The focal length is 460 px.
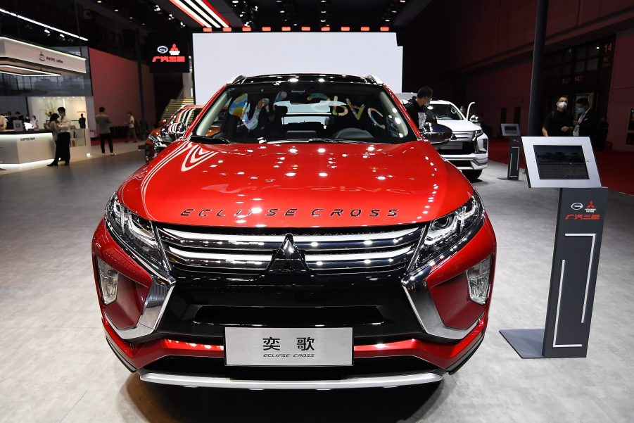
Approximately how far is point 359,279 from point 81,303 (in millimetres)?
2290

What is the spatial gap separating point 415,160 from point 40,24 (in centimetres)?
2396

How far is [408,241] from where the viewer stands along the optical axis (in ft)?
4.90

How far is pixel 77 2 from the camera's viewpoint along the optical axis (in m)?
21.9

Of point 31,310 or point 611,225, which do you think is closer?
point 31,310

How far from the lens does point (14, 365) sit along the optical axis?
2.25m

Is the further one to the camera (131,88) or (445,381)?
(131,88)

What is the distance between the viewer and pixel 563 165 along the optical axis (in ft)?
6.84

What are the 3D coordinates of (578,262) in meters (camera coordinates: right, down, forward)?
(1.25, 0.24, 2.18)

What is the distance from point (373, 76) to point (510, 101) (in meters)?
23.3

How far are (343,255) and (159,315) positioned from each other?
0.61m

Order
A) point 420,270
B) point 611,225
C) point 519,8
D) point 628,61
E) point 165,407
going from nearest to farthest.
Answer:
point 420,270, point 165,407, point 611,225, point 628,61, point 519,8

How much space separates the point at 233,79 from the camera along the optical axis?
302 cm

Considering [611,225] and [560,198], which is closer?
[560,198]

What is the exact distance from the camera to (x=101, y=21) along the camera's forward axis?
25719mm

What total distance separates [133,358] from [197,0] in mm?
14971

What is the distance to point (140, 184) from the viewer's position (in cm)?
183

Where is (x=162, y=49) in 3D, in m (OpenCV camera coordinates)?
(-6.59, -6.92, 19.62)

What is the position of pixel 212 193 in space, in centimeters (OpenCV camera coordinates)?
(-37, -6, 163)

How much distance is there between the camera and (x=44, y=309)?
9.49 feet

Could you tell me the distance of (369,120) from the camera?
8.77ft

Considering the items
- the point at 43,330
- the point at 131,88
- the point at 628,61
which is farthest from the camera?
the point at 131,88

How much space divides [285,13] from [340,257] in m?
24.2
